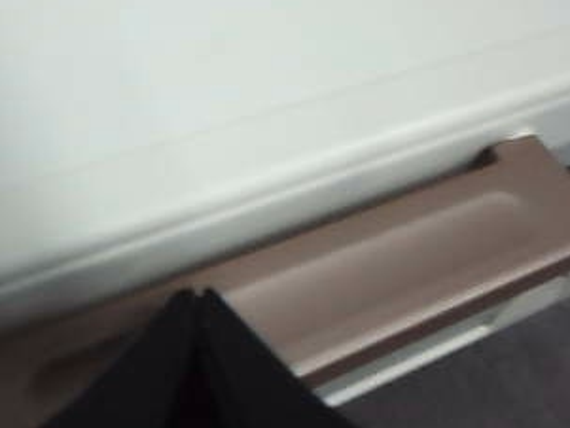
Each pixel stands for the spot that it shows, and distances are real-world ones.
Prompt: How far do you reckon the spot at [14, 260] is from the spot at [517, 142]?
Response: 10.3 centimeters

Prompt: What distance is the spot at [423, 383] from the camera at?
Response: 36.4 centimeters

Prompt: Please report the distance between the lens and the spot at [14, 260].
Response: 11.7 centimeters

Prompt: the spot at [78, 364] vs the spot at [517, 142], which is further away
Response: The spot at [517, 142]

Prompt: Who's farther from the camera here, the spot at [245, 338] or the spot at [252, 199]?
Response: The spot at [252, 199]

Prompt: please estimate depth for the spot at [89, 266]
Response: 12.4 centimeters

Prompt: Kindly provide the distance between the spot at [252, 199] and the spot at [423, 383].
Response: 24.7 centimeters

